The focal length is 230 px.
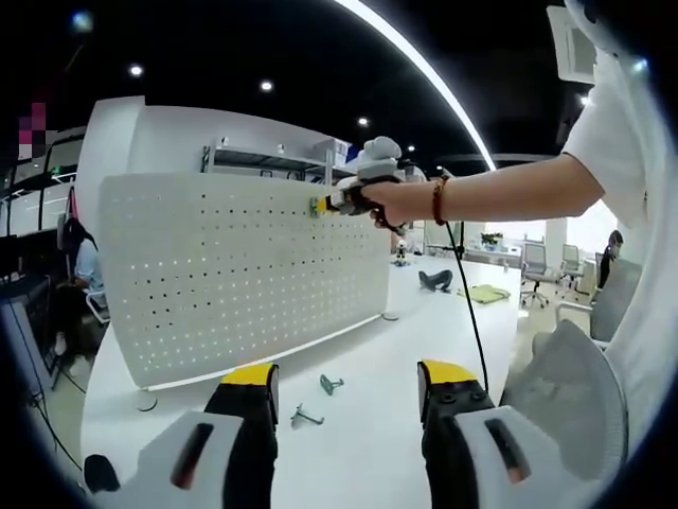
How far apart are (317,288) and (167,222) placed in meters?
0.342

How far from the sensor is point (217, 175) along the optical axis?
31.0 cm

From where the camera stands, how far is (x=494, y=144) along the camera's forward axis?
137.46 inches

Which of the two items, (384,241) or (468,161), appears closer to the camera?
(384,241)

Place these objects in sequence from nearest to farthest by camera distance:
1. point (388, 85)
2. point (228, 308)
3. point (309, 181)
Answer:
point (228, 308), point (388, 85), point (309, 181)

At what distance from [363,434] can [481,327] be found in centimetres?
51.4

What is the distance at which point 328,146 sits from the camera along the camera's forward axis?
2937 mm

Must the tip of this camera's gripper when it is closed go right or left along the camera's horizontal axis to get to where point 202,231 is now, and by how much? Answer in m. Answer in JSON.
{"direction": "left", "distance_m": 0.227}

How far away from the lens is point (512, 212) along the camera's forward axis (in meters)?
0.207

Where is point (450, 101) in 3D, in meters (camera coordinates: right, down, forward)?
(1.262, -1.882, 1.944)

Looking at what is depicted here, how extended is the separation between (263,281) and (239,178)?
0.637 ft

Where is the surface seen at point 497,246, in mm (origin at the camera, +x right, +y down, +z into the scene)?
(2634, -232, 3212)

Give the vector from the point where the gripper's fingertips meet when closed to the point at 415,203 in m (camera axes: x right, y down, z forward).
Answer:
(0.098, -0.126, 0.158)

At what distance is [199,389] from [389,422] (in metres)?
0.332

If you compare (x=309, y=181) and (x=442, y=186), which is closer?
(x=442, y=186)

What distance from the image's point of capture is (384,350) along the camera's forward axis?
493mm

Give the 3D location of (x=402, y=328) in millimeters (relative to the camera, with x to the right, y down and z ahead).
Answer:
(165, 196, 610)

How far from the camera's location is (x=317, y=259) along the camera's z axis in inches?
19.29

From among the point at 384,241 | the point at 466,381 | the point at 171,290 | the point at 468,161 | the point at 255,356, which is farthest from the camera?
the point at 468,161

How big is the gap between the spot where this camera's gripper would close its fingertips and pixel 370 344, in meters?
0.436

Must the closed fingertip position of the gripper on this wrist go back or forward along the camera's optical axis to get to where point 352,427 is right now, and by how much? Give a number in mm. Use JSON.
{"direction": "forward", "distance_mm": 140}

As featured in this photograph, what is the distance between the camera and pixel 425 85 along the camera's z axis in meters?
2.231

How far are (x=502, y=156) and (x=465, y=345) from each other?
5155 mm

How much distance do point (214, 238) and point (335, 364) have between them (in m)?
0.341

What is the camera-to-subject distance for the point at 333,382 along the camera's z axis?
37.7 centimetres

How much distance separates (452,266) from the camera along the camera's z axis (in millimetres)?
1583

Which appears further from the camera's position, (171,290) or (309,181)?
(309,181)
